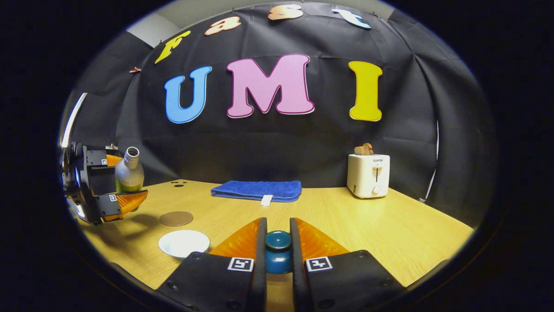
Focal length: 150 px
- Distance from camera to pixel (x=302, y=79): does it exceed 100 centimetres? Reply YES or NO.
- NO
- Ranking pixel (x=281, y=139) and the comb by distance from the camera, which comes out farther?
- No comb in view
